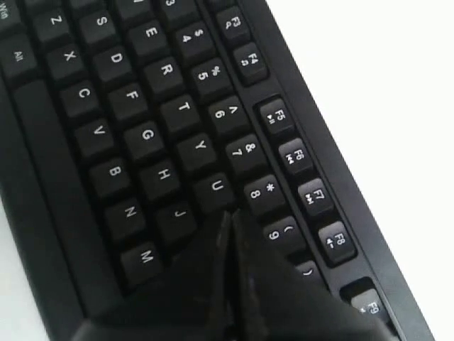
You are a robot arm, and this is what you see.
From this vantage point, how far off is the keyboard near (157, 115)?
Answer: Its depth is about 15.2 centimetres.
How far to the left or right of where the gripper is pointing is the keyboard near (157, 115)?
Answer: Close to 3.1 centimetres to the left.
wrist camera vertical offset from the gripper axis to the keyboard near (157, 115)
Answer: 3.7 centimetres up relative to the gripper axis.
